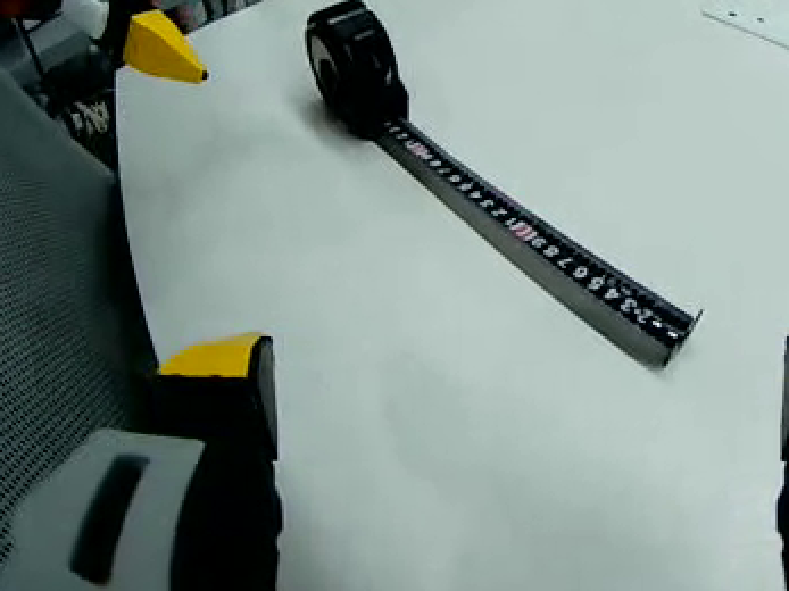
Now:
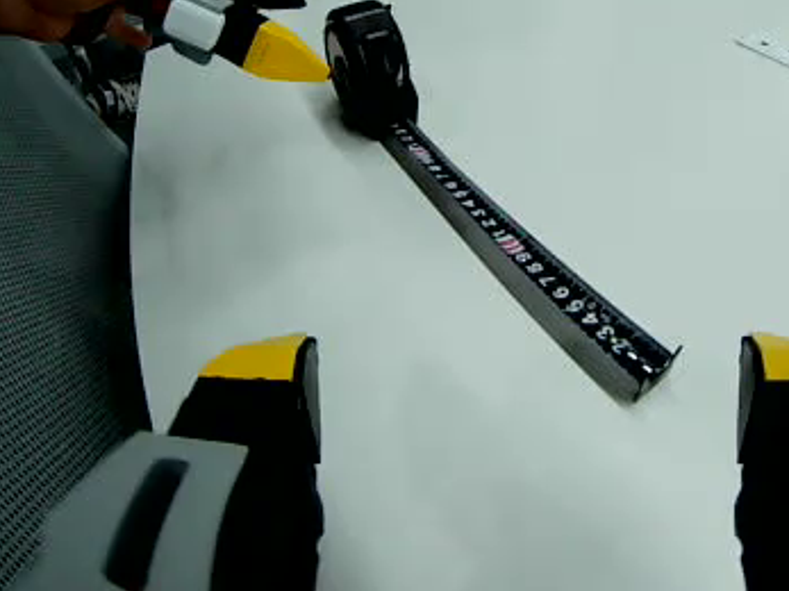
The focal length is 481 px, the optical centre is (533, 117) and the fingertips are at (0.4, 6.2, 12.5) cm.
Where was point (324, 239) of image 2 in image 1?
[327, 239]
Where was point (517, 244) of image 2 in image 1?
[530, 230]
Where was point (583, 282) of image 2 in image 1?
[600, 261]
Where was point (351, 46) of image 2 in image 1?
[338, 48]
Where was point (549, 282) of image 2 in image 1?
[567, 264]
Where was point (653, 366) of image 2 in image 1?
[678, 331]
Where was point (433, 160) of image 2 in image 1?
[431, 155]
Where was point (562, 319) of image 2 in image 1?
[586, 296]
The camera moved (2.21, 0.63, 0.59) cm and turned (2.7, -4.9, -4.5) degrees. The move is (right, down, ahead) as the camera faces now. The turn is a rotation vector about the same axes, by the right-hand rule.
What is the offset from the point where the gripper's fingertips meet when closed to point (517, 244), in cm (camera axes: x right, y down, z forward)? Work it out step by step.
Match in image 1: (530, 230)
Lens distortion: small
Without the rotation = (530, 230) rotated by (-2.7, 4.9, 4.5) degrees = (561, 256)
Disparity in x = 561 - 517 = 44 px
Pixels from centre = 561 - 533 = 28 px
Depth = (focal length * move right - pixels from centre * move ahead) / disparity = (481 * 2.21 - 28 * 0.59) / 44 = (1063.01 - 16.52) / 44 = 1046.49 / 44 = 23.8 cm
Right of the camera ~ -0.8 cm
Down from the camera ~ 6.5 cm
Offset = (right, down, depth) - fingertips = (-0.8, 6.5, 23.8) - (0.4, 6.2, 12.5) = (-1.2, 0.3, 11.3) cm
Between the fingers? no
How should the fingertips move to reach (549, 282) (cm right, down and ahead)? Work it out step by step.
Match in image 1: (567, 264)
Lens distortion: small
Without the rotation = (567, 264) rotated by (-2.7, 4.9, 4.5) degrees = (597, 295)
Disparity in x = 597 - 549 = 48 px
Pixels from centre = 597 - 533 = 64 px
Depth = (focal length * move right - pixels from centre * move ahead) / disparity = (481 * 2.21 - 64 * 0.59) / 48 = (1063.01 - 37.76) / 48 = 1025.25 / 48 = 21.4 cm
Right of the camera ~ 0.7 cm
Down from the camera ~ 7.7 cm
Offset = (right, down, depth) - fingertips = (0.7, 7.7, 21.4) - (0.4, 6.2, 12.5) = (0.3, 1.5, 8.9) cm
Between the fingers? no
